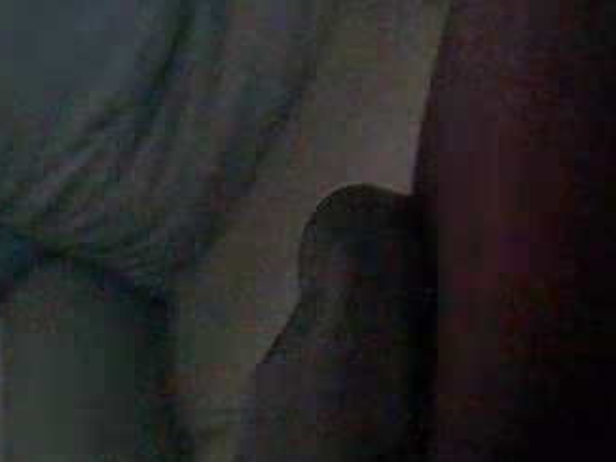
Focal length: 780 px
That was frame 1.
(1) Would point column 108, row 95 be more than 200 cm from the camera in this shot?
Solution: no
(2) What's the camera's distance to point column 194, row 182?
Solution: about 86.3 cm
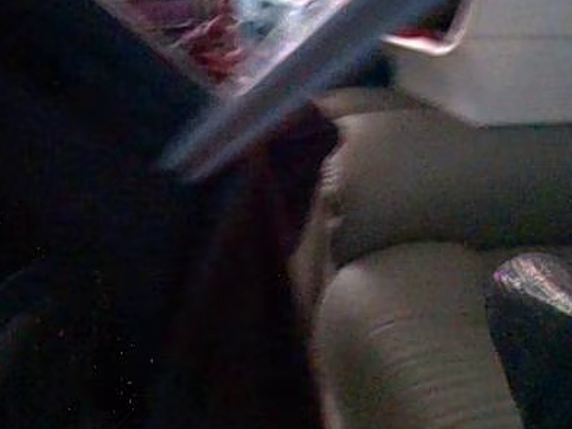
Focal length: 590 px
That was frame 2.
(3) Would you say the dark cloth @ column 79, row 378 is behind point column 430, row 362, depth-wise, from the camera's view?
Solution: no
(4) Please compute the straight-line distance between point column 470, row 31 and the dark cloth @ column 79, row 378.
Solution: about 84.3 cm
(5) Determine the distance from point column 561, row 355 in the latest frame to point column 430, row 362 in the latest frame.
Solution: about 59.1 cm
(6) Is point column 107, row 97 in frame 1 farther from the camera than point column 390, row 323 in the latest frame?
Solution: yes
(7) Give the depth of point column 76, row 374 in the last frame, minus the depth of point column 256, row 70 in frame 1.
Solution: -75.1 cm
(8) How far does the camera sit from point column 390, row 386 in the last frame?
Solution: about 63.6 cm
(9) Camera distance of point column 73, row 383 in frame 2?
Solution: about 8.3 cm
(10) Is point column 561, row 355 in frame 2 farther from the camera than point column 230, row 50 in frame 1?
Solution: no
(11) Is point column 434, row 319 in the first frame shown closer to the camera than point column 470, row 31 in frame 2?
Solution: yes
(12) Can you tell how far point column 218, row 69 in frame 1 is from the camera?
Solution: about 83.5 cm
